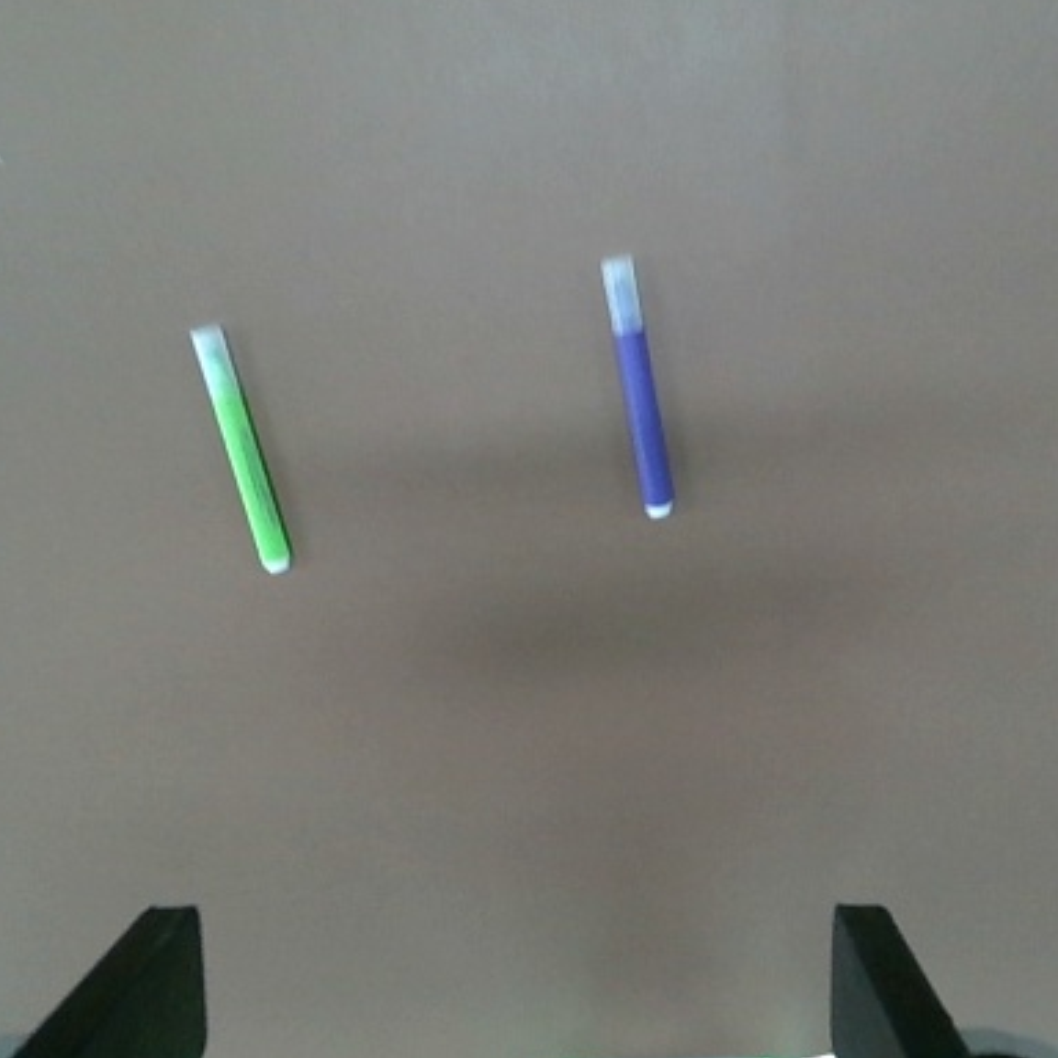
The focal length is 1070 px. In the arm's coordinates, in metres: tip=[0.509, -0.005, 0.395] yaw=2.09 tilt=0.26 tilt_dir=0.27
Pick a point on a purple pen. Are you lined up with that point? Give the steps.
Purple pen: pixel (643, 389)
Spot straight below the gripper: (617, 384)
Gap right in the picture ≈ 0.013 m
Gap up in the picture ≈ -0.003 m
Picture right, in the arm's axes = (cos(yaw), sin(yaw)) = (cos(2.09), sin(2.09)) = (-0.496, 0.868)
Picture up, in the arm's axes = (-sin(yaw), cos(yaw)) = (-0.868, -0.496)
Move = gap right × picture right + gap up × picture up = 0.013 × (-0.496, 0.868) + (-0.003) × (-0.868, -0.496) = (-0.004, 0.013) m
Goal = tip + move = (0.509, -0.005) + (-0.004, 0.013) = (0.505, 0.008) m
Distance to move = √((-0.004)² + 0.013²) = 0.014 m
Lined up (within 0.02 m)? 0.014 < 0.02, so yes
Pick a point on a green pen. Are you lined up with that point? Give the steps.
Green pen: pixel (241, 447)
Spot straight below the gripper: (617, 384)
Gap right in the picture ≈ -0.196 m
Gap up in the picture ≈ -0.031 m
Picture right, in the arm's axes = (cos(yaw), sin(yaw)) = (cos(2.09), sin(2.09)) = (-0.496, 0.868)
Picture up, in the arm's axes = (-sin(yaw), cos(yaw)) = (-0.868, -0.496)
Move = gap right × picture right + gap up × picture up = -0.196 × (-0.496, 0.868) + (-0.031) × (-0.868, -0.496) = (0.124, -0.155) m
Goal = tip + move = (0.509, -0.005) + (0.124, -0.155) = (0.633, -0.160) m
Distance to move = √(0.124² + (-0.155)²) = 0.198 m
Lined up (within 0.02 m)? 0.198 ≥ 0.02, so no
